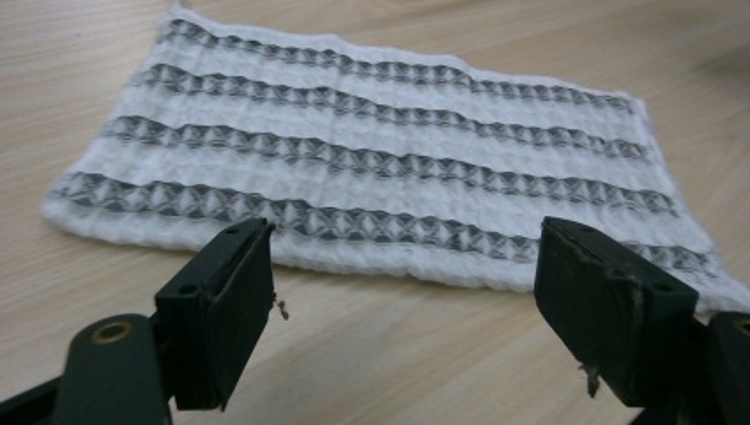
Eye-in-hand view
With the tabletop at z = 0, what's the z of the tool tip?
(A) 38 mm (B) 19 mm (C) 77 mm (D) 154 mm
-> (A) 38 mm
